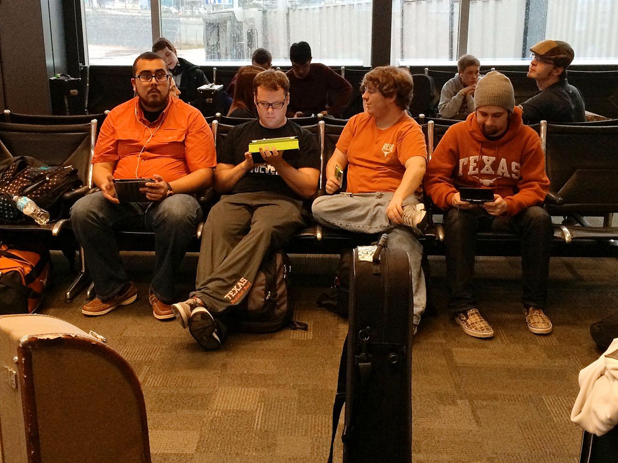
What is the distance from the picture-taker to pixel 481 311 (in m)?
3.69

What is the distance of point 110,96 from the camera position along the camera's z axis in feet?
25.9

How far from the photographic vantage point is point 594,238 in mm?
3583

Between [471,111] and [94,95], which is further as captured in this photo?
[94,95]

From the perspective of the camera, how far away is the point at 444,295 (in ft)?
13.0

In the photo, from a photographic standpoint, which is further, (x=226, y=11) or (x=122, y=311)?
(x=226, y=11)

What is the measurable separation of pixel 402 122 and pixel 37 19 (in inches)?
186

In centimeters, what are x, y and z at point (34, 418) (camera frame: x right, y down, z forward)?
(-54, 37, 148)

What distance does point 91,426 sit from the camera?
1.57m

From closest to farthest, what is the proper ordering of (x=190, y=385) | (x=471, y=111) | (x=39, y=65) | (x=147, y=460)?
(x=147, y=460), (x=190, y=385), (x=471, y=111), (x=39, y=65)

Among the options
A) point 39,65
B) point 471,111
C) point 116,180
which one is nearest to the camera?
point 116,180

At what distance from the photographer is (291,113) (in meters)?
5.87

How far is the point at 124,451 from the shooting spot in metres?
1.65

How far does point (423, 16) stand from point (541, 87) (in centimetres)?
370

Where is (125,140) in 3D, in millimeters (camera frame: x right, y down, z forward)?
(-938, -464, 3845)

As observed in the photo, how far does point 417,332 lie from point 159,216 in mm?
1314

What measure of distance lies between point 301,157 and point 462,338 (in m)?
1.15

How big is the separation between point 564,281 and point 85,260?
254 centimetres

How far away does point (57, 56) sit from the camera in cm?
748

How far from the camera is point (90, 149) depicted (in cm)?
417

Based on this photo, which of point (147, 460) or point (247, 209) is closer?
point (147, 460)

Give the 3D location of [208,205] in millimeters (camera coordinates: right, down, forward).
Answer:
(-512, -135, 3854)

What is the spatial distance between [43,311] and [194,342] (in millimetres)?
881
